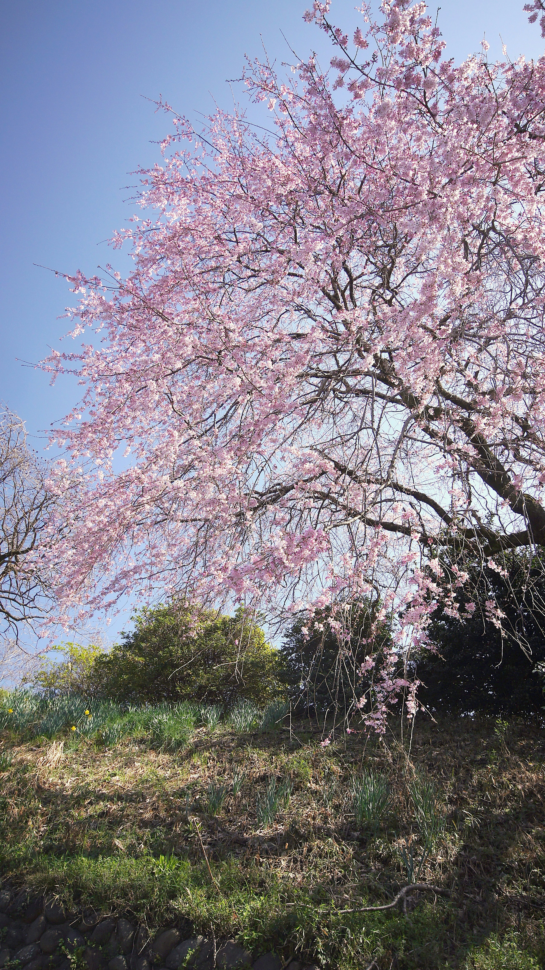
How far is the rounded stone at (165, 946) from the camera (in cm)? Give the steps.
Edges: (176, 929), (155, 955)
Physical span ≈ 19.9 cm
Span in pixels = √((176 − 155)² + (955 − 929)²) = 33 px
Focal length ≈ 540 px
Depth = focal length × physical span / span in pixels = 540 × 19.9 / 33 = 325.6 cm
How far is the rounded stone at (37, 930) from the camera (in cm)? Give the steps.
Edges: (44, 915), (26, 943)
Physical span ≈ 22.4 cm
Span in pixels = √((44 − 26)² + (943 − 915)²) = 33 px
Depth = focal length × physical span / span in pixels = 540 × 22.4 / 33 = 366.5 cm
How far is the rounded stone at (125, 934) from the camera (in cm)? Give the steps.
Edges: (125, 919), (125, 953)
Physical span ≈ 21.5 cm
Span in pixels = 953 − 919 = 34 px
Depth = focal length × physical span / span in pixels = 540 × 21.5 / 34 = 341.5 cm
